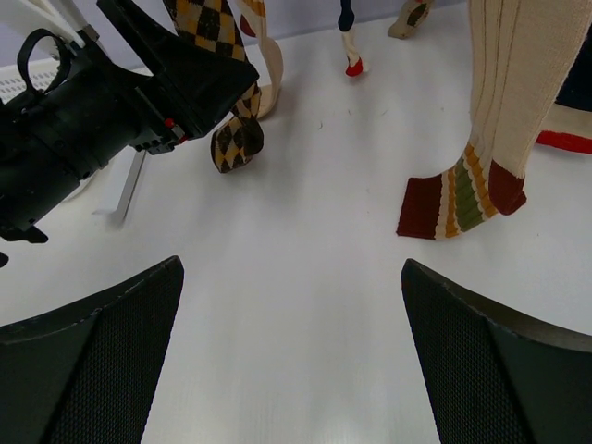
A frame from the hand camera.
### What's the camera's distance to pixel (414, 191)?
[1] 39.0 cm
[2] 56.9 cm
[3] 26.7 cm
1

### Give the depth of pixel (91, 401) relative to the camera.
[1] 8.5 cm
[2] 4.7 cm
1

### Quick one: pixel (470, 294) or pixel (335, 298), which is farther out from the camera?
[1] pixel (470, 294)
[2] pixel (335, 298)
2

### Looking at this photo, what's the depth of pixel (217, 297)?
[1] 178.9 cm
[2] 39.0 cm
[3] 83.5 cm
2

### What's the camera's distance to pixel (448, 184)?
[1] 19.1 cm
[2] 35.8 cm
[3] 66.9 cm
2

### How far from the camera would you say pixel (391, 70) is?
[1] 49.0 cm
[2] 93.8 cm
1

